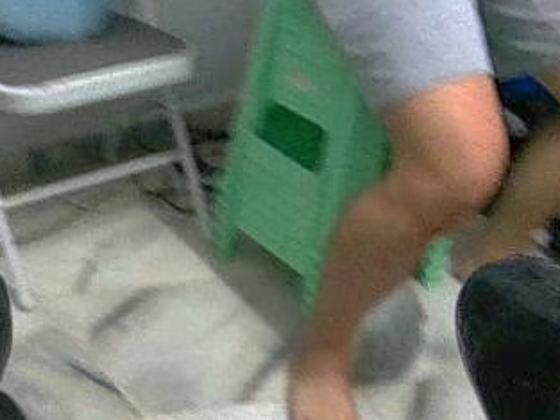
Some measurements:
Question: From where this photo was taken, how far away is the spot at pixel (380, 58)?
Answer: 898 millimetres

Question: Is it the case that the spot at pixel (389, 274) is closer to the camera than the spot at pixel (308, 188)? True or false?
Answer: True

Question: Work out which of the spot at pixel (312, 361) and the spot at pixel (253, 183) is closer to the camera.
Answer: The spot at pixel (312, 361)

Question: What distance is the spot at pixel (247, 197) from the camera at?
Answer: 1306 millimetres

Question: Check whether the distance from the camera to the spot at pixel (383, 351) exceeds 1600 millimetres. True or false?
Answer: False

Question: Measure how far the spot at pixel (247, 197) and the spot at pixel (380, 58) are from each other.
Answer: 471 millimetres

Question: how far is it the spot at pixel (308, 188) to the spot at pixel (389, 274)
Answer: 267 millimetres

